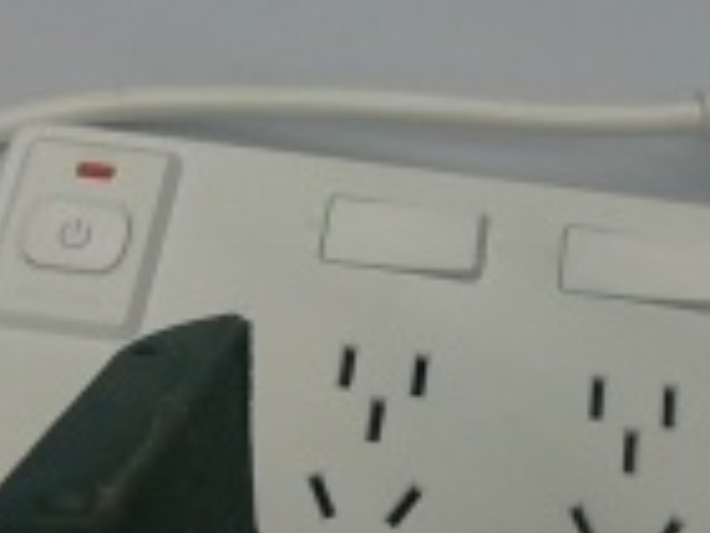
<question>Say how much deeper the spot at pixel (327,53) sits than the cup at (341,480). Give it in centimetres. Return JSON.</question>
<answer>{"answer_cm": null}</answer>
